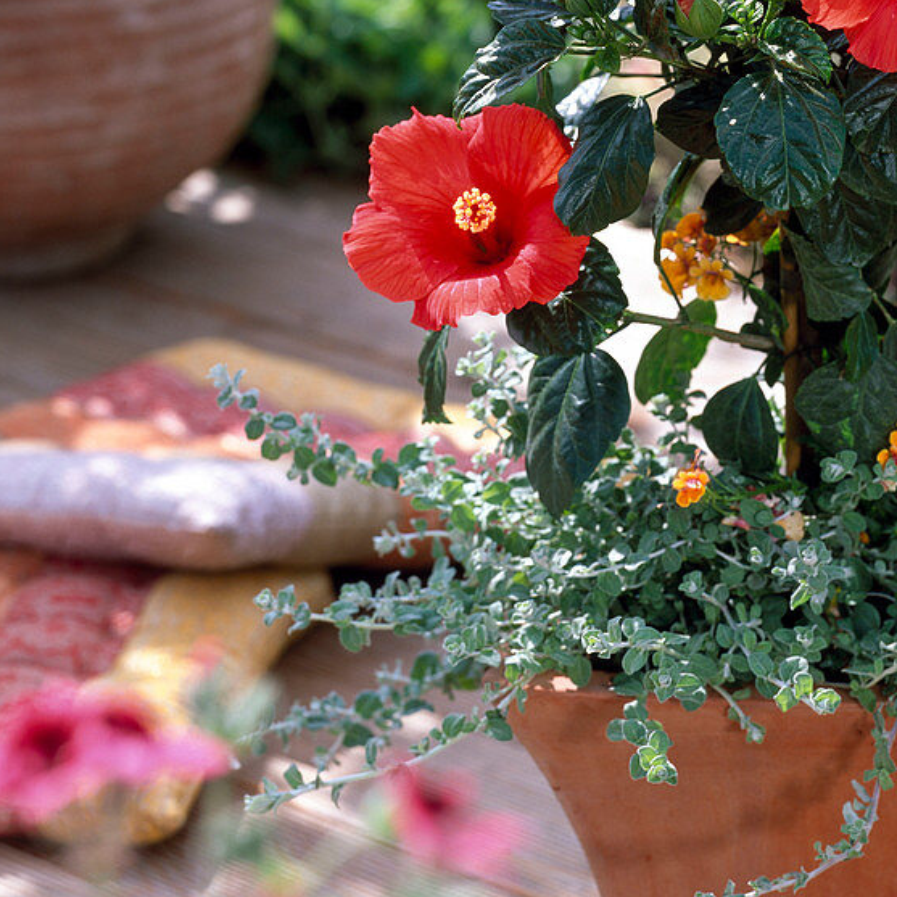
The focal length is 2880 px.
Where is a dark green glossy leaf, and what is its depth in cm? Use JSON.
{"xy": [572, 421], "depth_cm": 144.9}
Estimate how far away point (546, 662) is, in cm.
148.4
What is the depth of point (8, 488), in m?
2.026
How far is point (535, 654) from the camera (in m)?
1.479
